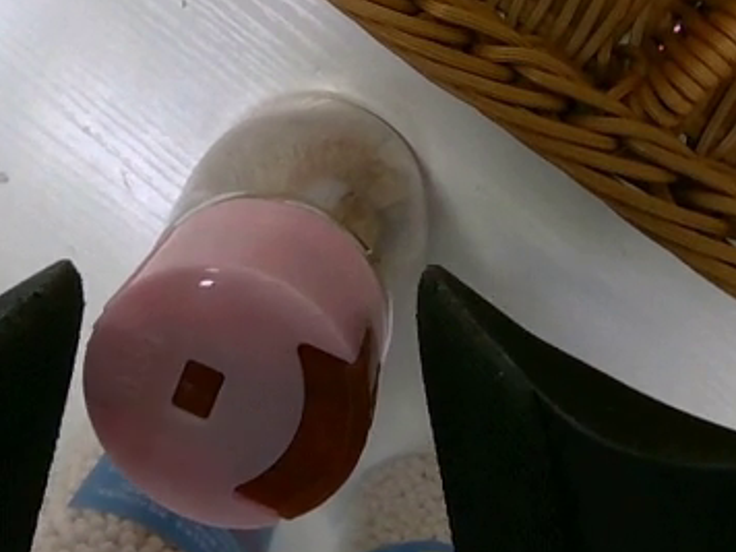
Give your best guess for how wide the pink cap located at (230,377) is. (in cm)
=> 4.5 cm
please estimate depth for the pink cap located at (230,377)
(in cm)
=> 12.4 cm
